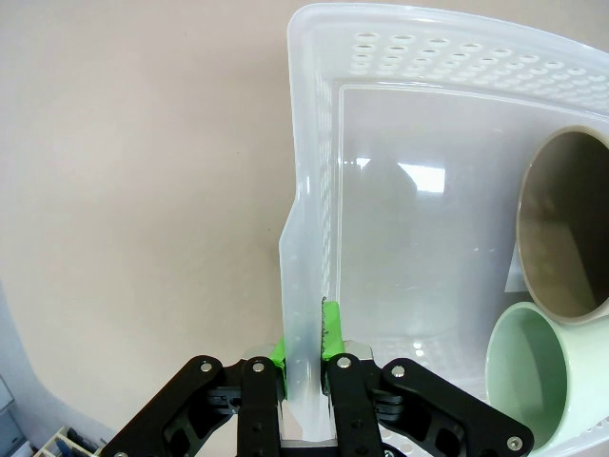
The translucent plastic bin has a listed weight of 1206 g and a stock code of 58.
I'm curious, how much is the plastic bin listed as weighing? 1206 g
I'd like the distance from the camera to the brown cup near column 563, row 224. 18 centimetres.
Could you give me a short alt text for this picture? A black robot gripper with green tips holds the side of a translucent plastic bin with cups inside.
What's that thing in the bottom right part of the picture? It is a pale green cup lying on its side.
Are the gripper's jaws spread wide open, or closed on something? Closed on the bin's edge
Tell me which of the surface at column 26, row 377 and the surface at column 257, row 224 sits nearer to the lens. The surface at column 257, row 224.
